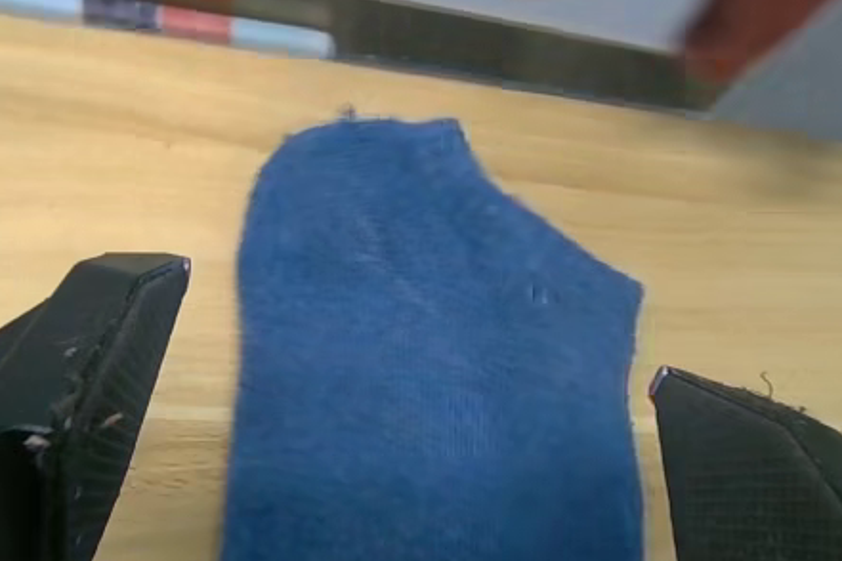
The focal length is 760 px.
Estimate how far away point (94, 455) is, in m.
0.070
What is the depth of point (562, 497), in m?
0.157
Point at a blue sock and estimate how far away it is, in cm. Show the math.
Location: (432, 447)
Edge pixels: (233, 440), (631, 440)
Size in the image = 631 - 233 = 398 px
True size ≈ 8.6 cm
Depth = focal length · true size / size in the image = 760 · 8.6 / 398 = 16.4 cm
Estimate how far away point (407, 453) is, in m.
0.157
